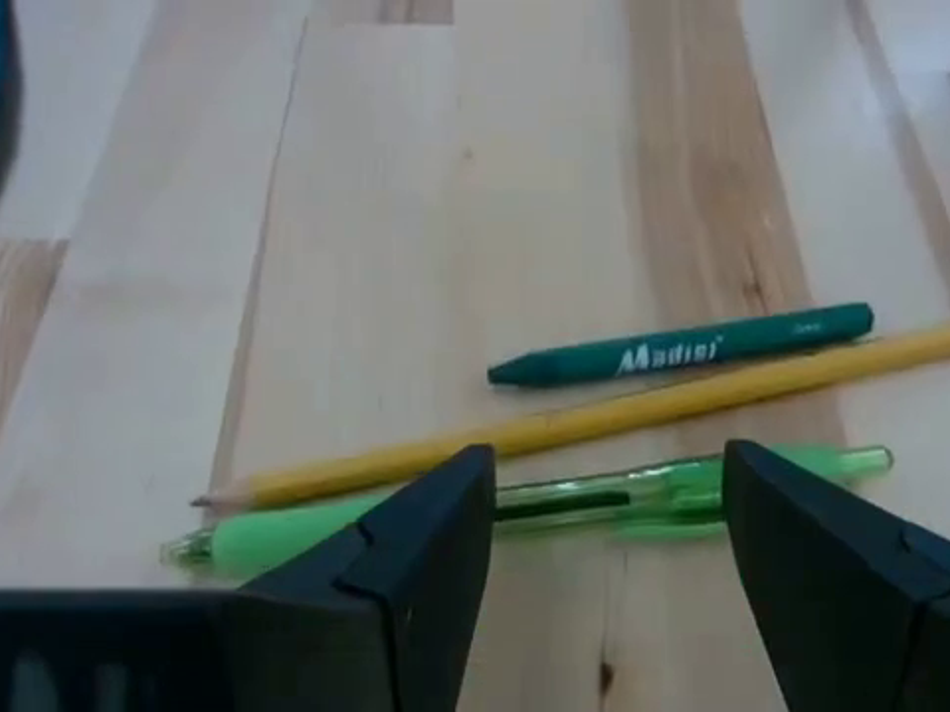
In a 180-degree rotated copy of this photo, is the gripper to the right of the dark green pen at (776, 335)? yes
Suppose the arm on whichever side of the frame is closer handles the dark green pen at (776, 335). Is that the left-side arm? no
